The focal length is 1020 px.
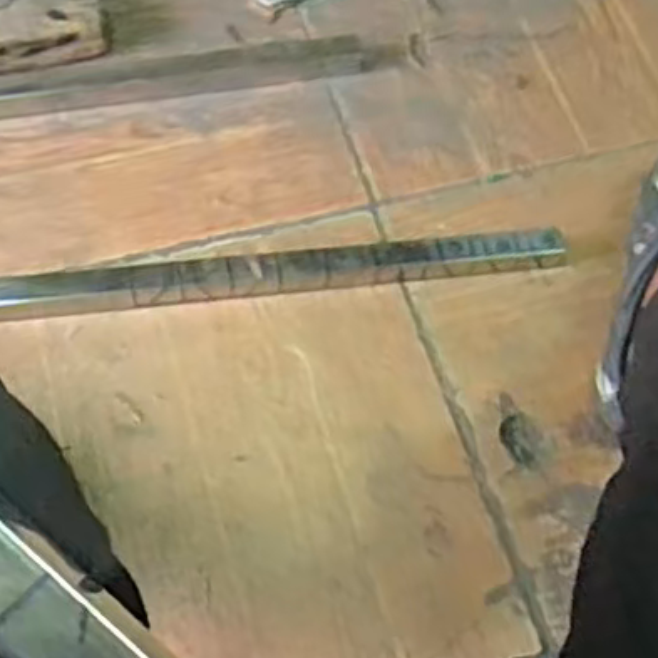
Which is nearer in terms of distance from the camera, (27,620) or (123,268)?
(27,620)

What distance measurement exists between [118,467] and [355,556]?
7.52 inches

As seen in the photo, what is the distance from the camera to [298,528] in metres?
0.749

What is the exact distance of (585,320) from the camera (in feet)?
2.842

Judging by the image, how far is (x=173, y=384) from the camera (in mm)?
789

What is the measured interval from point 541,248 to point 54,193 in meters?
0.413

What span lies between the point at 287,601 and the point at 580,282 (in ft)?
1.220

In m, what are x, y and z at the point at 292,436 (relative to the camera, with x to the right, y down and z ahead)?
(-0.029, 0.083, 0.782)

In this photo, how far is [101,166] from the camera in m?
0.888

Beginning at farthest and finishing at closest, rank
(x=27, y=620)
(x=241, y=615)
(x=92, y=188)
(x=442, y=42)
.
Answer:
(x=442, y=42), (x=92, y=188), (x=241, y=615), (x=27, y=620)

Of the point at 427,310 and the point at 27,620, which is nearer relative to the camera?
the point at 27,620

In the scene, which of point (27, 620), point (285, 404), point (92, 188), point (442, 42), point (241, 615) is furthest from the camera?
point (442, 42)

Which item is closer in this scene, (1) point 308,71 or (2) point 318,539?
(2) point 318,539

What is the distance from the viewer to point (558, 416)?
0.817 m

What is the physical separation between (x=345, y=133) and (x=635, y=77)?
29.3 cm

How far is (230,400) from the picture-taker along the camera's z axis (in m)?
0.789

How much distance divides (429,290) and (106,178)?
11.57 inches

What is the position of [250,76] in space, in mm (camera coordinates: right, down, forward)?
(-72, -226, 936)

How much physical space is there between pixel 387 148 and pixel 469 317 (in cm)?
17.7

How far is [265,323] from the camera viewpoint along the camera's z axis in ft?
2.686

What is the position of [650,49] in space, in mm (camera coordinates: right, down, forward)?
(305, -265, 1039)

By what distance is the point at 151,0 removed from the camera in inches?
38.65

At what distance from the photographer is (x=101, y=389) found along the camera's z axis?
78.1 cm
